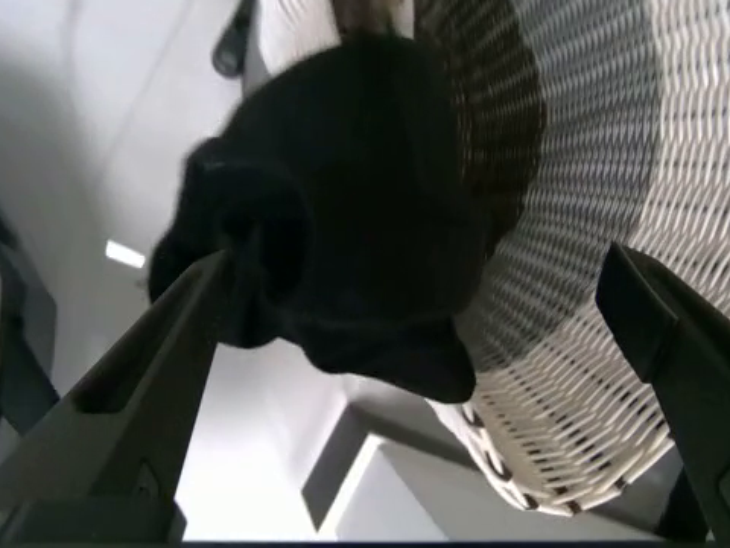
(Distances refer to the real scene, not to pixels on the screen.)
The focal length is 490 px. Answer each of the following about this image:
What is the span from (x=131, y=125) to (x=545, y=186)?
1.576 feet

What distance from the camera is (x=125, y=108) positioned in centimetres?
56.8

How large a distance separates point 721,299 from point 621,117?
0.665ft

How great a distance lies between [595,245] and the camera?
0.454 m

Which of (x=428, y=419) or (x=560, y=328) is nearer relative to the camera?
(x=560, y=328)

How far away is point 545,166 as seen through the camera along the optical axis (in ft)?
1.803

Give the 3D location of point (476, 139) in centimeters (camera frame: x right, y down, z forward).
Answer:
(14.8, -17.8, 64.0)

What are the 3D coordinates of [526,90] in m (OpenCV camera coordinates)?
(0.189, -0.214, 0.563)

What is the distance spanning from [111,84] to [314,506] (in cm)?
58.6

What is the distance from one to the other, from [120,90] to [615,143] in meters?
0.535

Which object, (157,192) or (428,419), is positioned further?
(428,419)

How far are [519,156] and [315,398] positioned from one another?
0.444 metres

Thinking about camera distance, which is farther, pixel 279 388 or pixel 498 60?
pixel 279 388

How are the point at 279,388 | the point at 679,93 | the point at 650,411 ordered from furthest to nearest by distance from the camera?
the point at 279,388
the point at 679,93
the point at 650,411

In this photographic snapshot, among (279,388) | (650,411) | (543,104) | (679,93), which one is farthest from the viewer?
(279,388)

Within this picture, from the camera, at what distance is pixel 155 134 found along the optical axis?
584 millimetres

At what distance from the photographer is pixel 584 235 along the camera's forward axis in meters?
0.471

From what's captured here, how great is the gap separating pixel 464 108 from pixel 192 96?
0.339 m

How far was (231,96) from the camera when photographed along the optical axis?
23.70 inches

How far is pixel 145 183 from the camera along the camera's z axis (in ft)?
1.940

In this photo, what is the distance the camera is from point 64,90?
0.544 metres

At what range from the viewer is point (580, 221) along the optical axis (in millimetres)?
483

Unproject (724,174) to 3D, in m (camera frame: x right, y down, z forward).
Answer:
(0.272, -0.075, 0.358)
